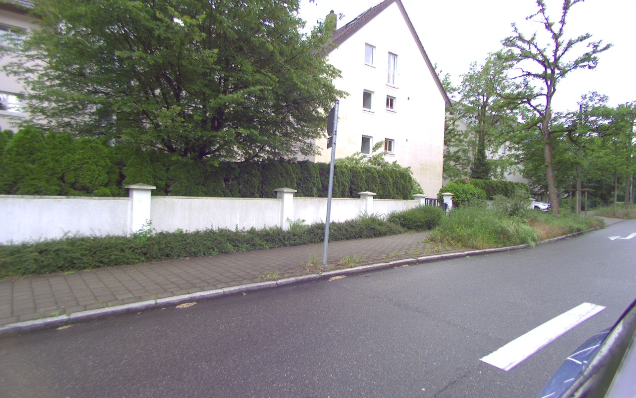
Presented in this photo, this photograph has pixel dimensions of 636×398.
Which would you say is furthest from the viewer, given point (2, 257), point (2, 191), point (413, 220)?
point (413, 220)

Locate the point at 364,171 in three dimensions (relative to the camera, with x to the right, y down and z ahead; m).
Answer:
(2.06, -0.92, 13.22)

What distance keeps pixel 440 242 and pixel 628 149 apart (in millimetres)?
33492

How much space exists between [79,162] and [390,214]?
10.4 metres

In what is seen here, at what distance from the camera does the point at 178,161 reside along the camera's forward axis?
814 cm

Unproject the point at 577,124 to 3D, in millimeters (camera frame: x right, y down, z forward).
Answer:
(13098, -3352, 16301)

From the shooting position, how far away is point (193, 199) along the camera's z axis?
7.90m

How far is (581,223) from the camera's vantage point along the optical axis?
14.0 m

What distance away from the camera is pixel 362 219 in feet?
38.1

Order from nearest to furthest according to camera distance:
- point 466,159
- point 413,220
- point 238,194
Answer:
point 238,194
point 413,220
point 466,159

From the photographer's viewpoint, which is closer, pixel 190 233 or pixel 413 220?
pixel 190 233

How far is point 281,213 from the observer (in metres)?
9.62

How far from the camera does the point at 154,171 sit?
779 cm

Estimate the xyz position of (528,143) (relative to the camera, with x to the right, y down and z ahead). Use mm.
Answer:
(11994, -2781, 18404)

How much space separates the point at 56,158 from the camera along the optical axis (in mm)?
6447

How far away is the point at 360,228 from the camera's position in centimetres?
1065

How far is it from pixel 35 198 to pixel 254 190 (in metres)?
4.73

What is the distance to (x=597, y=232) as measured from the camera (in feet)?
47.7

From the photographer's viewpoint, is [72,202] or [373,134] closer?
[72,202]

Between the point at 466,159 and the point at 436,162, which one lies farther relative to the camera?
the point at 466,159

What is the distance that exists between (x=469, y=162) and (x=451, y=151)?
246 inches

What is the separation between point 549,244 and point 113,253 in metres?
12.3

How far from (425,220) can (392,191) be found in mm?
1733
